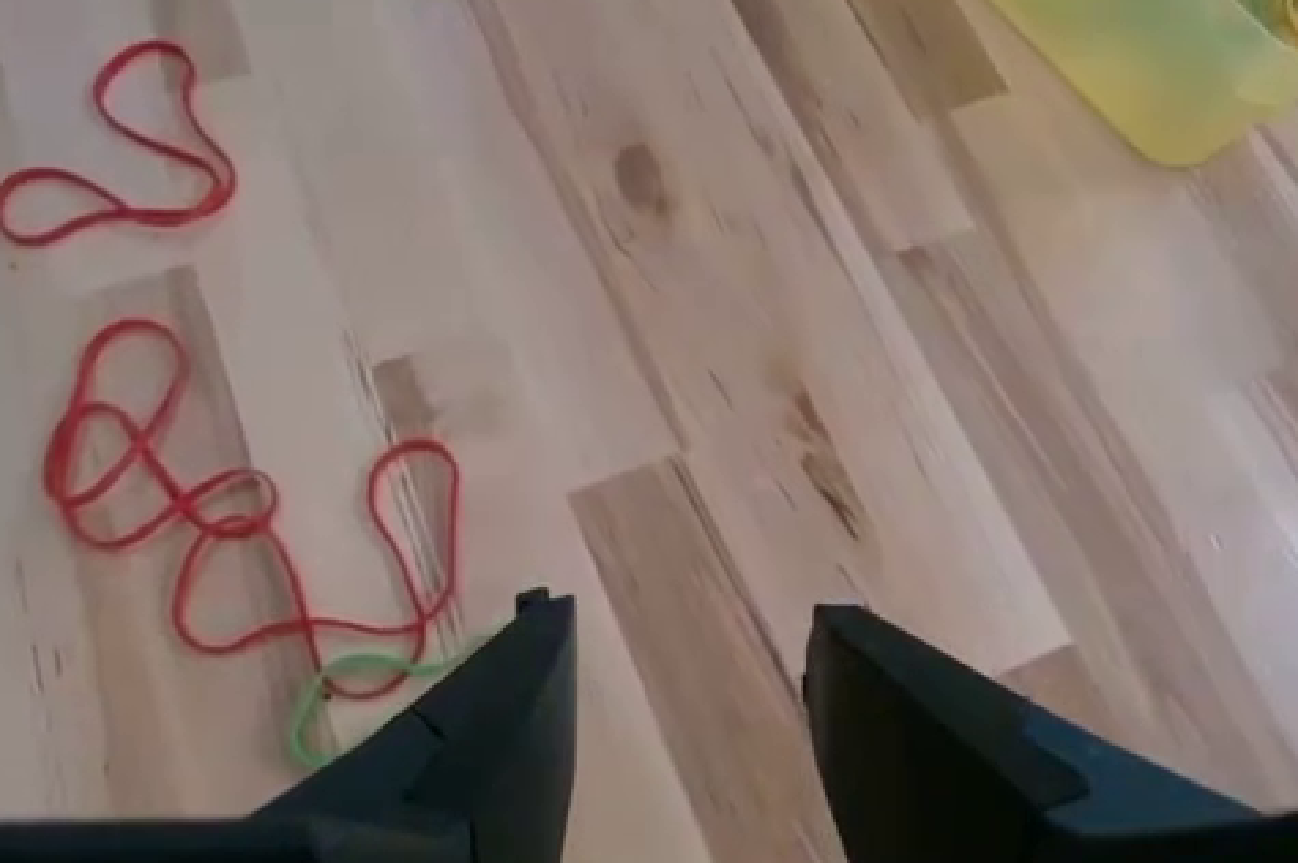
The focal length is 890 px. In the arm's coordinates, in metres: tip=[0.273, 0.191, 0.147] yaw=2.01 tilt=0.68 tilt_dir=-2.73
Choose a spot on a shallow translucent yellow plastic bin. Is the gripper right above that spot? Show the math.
Shallow translucent yellow plastic bin: pixel (1162, 50)
Where the gripper would land: (641, 708)
Offset right in the image ≈ 0.178 m
Offset up in the image ≈ 0.218 m
Image right, in the arm's axes = (cos(yaw), sin(yaw)) = (cos(2.01), sin(2.01)) = (-0.425, 0.905)
Image up, in the arm's axes = (-sin(yaw), cos(yaw)) = (-0.905, -0.425)
Move = offset right × image right + offset up × image up = 0.178 × (-0.425, 0.905) + 0.218 × (-0.905, -0.425) = (-0.273, 0.068) m
New position = tip + move = (0.273, 0.191) + (-0.273, 0.068) = (0.000, 0.259) m
Distance to move = √((-0.273)² + 0.068²) = 0.281 m
Lined up (within 0.02 m)? 0.281 ≥ 0.02, so no
